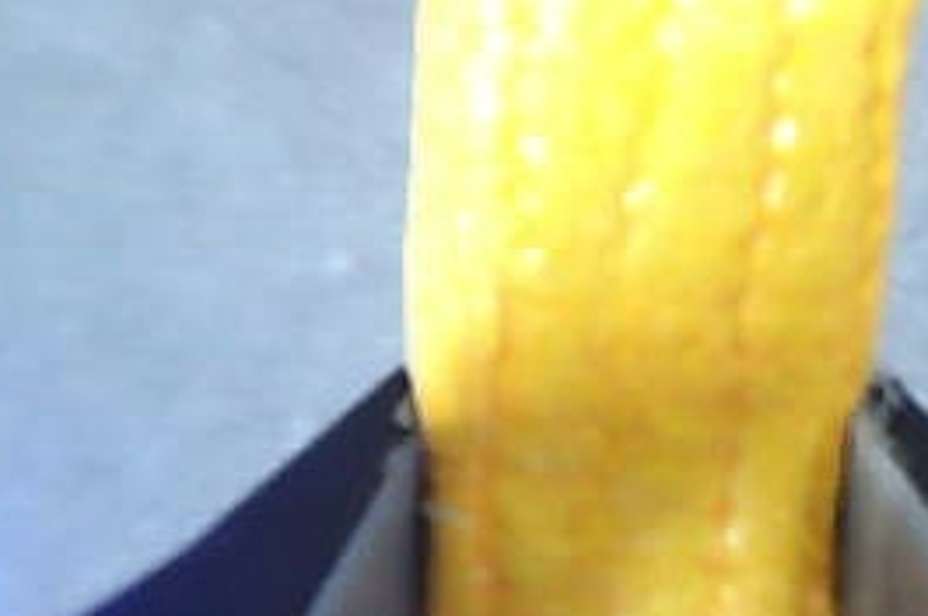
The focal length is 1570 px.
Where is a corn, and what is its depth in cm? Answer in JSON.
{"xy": [663, 71], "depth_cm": 11.1}
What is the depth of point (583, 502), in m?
0.115
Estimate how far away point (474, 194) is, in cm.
11.3
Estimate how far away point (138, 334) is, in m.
0.301
